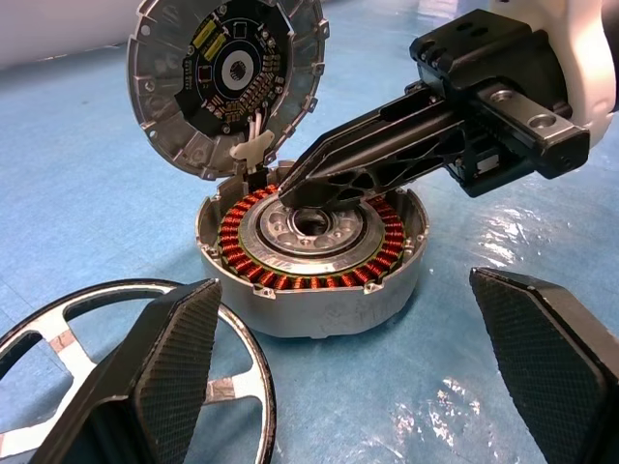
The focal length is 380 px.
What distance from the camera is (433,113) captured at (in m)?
0.14

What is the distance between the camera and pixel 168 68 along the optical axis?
0.12 metres

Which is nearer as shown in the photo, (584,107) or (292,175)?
(584,107)

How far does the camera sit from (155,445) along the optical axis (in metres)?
0.07

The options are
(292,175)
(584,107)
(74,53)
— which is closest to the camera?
(584,107)

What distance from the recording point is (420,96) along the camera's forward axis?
0.15m

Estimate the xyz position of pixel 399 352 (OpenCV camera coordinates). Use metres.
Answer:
(0.035, 0.045, 0.145)

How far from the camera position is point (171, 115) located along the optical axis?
5.27 inches

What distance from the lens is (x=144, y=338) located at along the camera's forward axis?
7.0cm

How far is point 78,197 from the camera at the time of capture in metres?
0.22

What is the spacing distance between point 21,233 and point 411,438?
0.20m

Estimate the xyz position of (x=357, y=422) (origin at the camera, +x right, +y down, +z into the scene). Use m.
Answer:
(0.016, 0.062, 0.126)

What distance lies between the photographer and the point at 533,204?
21.5 centimetres

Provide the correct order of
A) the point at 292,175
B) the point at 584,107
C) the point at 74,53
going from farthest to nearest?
the point at 74,53
the point at 292,175
the point at 584,107

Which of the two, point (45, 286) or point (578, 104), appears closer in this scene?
point (578, 104)

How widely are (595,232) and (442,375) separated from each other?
0.13m

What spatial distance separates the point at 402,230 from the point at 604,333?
92mm

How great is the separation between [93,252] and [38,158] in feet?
0.39

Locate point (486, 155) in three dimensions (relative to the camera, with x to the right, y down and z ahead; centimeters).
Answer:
(6.5, -2.9, 14.0)

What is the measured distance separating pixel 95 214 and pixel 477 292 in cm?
19.2

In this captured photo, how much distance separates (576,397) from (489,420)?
0.07 metres

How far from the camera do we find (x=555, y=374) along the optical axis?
0.227ft
